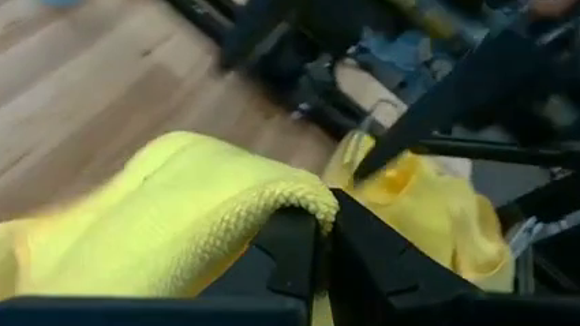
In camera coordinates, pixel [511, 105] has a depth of 18 cm.
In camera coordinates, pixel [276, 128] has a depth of 56 cm.
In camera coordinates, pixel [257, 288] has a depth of 6 cm.
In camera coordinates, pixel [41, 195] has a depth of 37 cm.
